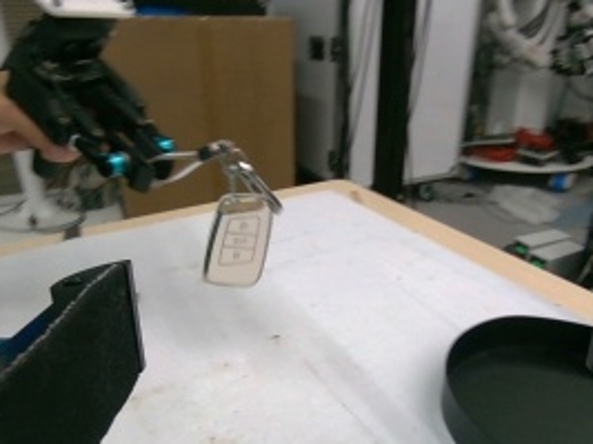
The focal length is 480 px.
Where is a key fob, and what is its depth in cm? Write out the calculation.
Pixel: (238, 238)
Endpoints: (230, 284), (248, 195)
Span in pixels = sqrt((248 - 230)^2 + (284 - 195)^2) = 91 px
Real span: about 6.0 cm
Depth = focal length * real span / span in pixels = 480 * 6.0 / 91 = 31.6 cm
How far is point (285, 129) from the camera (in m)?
2.201
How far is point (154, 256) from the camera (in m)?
0.545
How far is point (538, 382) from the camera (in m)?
0.350
